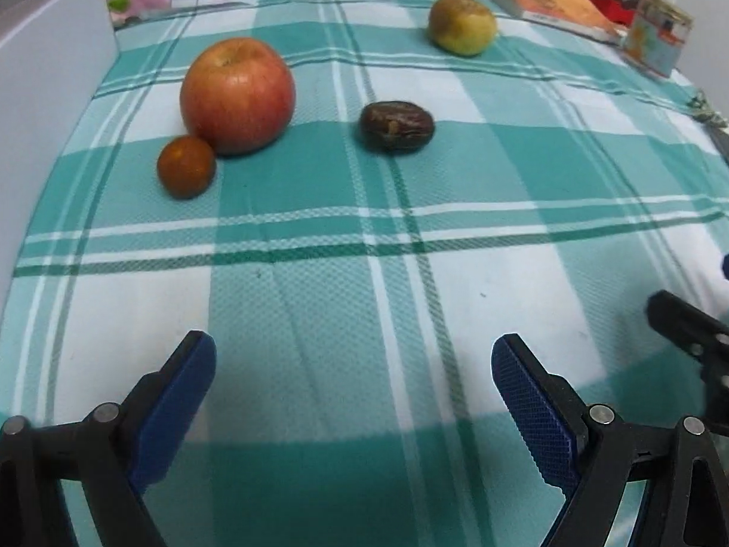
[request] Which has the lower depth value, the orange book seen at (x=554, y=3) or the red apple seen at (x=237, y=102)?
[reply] The red apple
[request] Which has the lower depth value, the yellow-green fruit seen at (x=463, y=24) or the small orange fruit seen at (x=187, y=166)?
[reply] The small orange fruit
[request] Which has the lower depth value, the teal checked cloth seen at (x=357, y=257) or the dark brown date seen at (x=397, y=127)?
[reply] The teal checked cloth
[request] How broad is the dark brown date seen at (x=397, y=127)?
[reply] 4.2 cm
